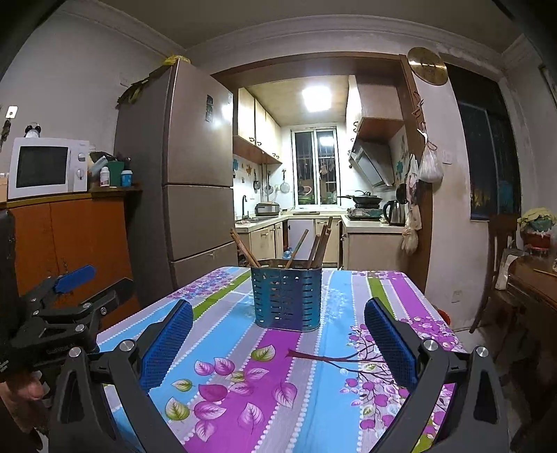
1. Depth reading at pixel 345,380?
26 cm
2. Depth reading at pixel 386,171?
194 cm
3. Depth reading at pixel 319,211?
331 cm
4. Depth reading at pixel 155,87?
81 cm
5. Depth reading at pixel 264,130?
256 cm
